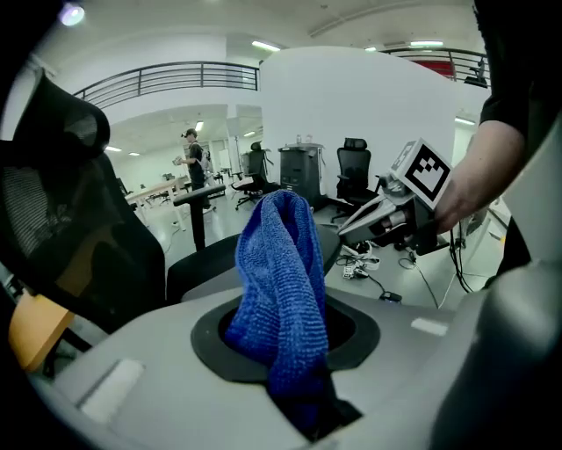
nearest to cam (the surface at (225, 264)|the surface at (216, 159)): The surface at (225, 264)
distant one of the surface at (190, 117), the surface at (296, 148): The surface at (190, 117)
depth to the surface at (356, 255): 1.2 metres
the surface at (238, 128) depth from viewpoint: 2.4 metres
line length the surface at (238, 128) to the surface at (225, 264): 2.9 metres
sensor-to-surface at (357, 290) distance: 0.9 metres
point-to-point distance the surface at (296, 148)–the surface at (357, 290): 1.8 metres
spatial distance the surface at (190, 117) to the surface at (216, 159): 4.6 metres
